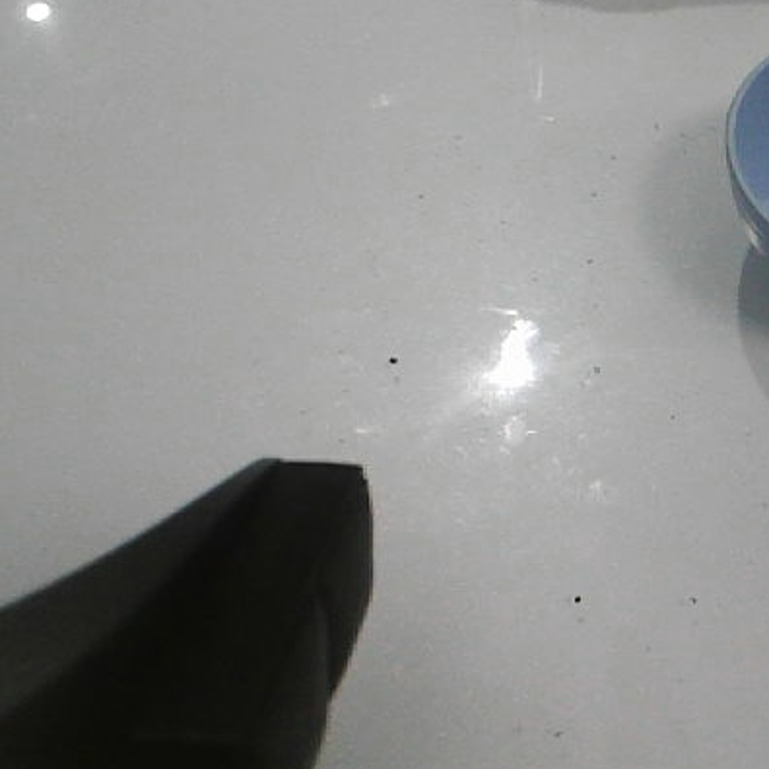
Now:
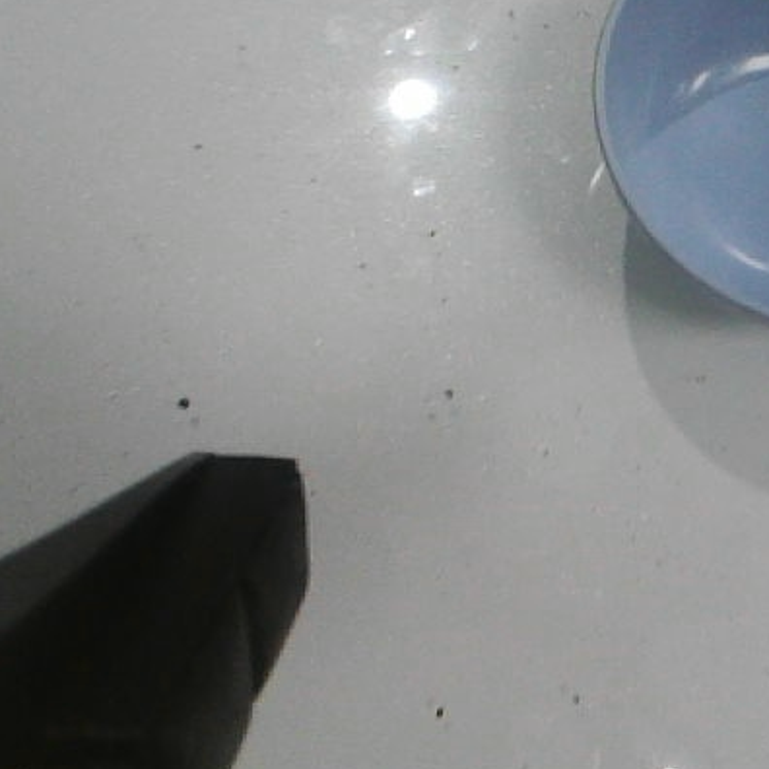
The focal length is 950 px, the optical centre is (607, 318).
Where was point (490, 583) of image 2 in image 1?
[623, 509]
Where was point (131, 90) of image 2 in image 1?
[376, 160]
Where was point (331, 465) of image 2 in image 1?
[500, 413]
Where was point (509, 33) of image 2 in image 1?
[654, 138]
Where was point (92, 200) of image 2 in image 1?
[340, 227]
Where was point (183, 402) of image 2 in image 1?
[392, 360]
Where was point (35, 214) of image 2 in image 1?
[299, 233]
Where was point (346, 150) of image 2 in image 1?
[528, 204]
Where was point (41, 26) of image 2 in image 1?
[318, 119]
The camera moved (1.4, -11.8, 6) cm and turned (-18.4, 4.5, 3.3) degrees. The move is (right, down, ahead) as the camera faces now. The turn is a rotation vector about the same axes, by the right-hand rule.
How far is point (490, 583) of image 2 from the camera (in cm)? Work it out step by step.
Same point in image 1: (623, 509)
Lens distortion: small
With the camera's turn undone = (623, 509) rotated by (18.4, -4.5, -3.3) degrees = (550, 202)
Disparity in y = 202 − 583 = -381 px
Pixels from centre = 202 − 318 = -116 px
Depth = (focal length × move down − pixels from centre × move ahead) ÷ disparity = (950 × (-11.8) − (-116) × 6) ÷ (-381) = (-11210 − (-696)) ÷ (-381) = -10514 ÷ (-381) = 27.6 cm
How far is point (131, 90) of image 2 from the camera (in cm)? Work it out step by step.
Same point in image 1: (376, 160)
Lens distortion: small
With the camera's turn undone = (376, 160) rotated by (18.4, -4.5, -3.3) degrees = (243, -174)
Disparity in y = -174 − 90 = -264 px
Pixels from centre = -174 − 318 = -492 px
Depth = (focal length × move down − pixels from centre × move ahead) ÷ disparity = (950 × (-11.8) − (-492) × 6) ÷ (-264) = (-11210 − (-2952)) ÷ (-264) = -8258 ÷ (-264) = 31.3 cm
